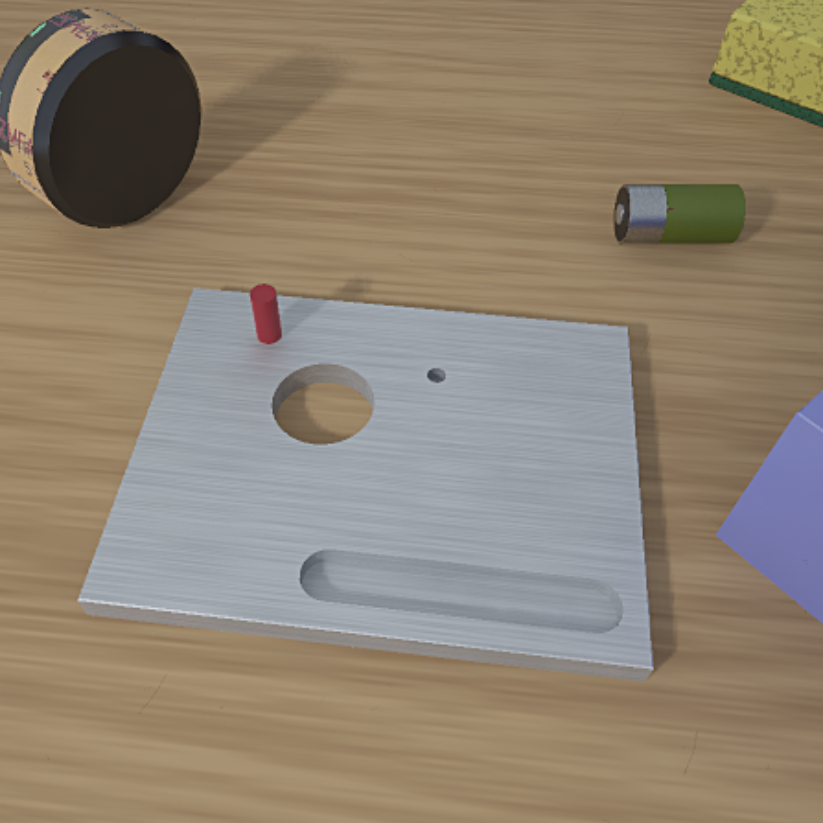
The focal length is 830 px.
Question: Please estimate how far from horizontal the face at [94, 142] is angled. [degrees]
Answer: 90

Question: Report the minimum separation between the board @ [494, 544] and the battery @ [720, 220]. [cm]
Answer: 5.4

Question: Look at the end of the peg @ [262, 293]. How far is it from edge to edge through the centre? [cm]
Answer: 1.0

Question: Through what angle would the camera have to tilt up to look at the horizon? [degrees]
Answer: 53

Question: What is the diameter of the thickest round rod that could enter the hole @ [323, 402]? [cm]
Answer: 3.8

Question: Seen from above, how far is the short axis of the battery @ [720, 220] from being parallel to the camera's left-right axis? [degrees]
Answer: 86

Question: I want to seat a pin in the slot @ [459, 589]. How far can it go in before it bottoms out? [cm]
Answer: 0.7

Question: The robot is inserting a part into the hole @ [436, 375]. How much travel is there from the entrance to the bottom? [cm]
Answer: 0.6

